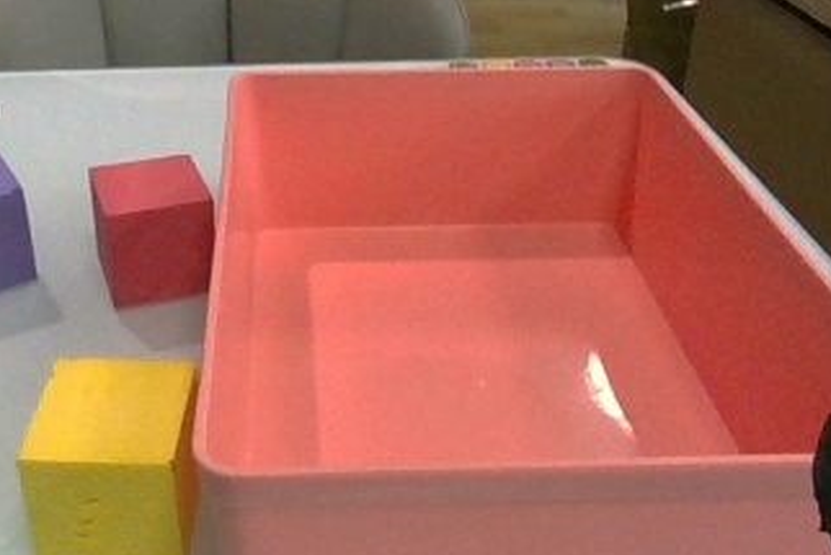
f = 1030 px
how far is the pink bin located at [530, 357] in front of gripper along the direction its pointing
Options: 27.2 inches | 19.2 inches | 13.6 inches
13.6 inches
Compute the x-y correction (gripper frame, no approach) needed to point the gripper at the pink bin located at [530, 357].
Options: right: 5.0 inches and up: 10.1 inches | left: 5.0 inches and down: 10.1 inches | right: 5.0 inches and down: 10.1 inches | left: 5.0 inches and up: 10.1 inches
right: 5.0 inches and down: 10.1 inches
